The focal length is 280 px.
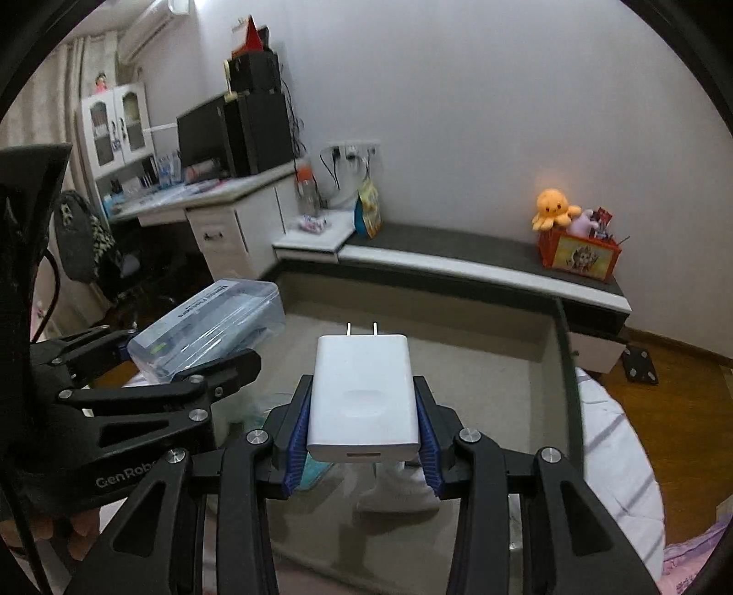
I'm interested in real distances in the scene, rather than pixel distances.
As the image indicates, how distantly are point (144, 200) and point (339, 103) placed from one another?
4.500 ft

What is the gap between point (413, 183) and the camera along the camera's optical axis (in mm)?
1097

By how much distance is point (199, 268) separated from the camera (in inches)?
77.15

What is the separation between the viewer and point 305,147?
3.764 ft

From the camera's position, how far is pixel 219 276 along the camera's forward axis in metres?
1.124

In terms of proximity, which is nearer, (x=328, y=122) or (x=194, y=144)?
(x=328, y=122)

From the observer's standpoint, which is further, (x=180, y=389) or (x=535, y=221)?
(x=535, y=221)

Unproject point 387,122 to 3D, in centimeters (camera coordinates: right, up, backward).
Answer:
(10.9, 78.3, -96.1)

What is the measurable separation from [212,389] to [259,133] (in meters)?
1.155

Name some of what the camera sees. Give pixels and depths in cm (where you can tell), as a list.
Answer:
- flosser box [206, 330]: 13.4 cm
- bin [500, 380]: 20.4 cm
- white striped cloth [615, 457]
- white plug-in charger [363, 394]: 10.1 cm

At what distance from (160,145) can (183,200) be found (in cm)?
121.4

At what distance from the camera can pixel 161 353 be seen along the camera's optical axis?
11.6 centimetres

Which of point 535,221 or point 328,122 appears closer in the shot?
point 535,221

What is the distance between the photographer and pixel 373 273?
0.835ft

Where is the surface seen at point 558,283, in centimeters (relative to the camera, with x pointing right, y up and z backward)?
(68.0, 10.5, -79.7)

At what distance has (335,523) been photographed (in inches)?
5.24

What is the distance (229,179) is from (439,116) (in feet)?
2.987

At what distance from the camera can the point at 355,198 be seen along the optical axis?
1.222 meters
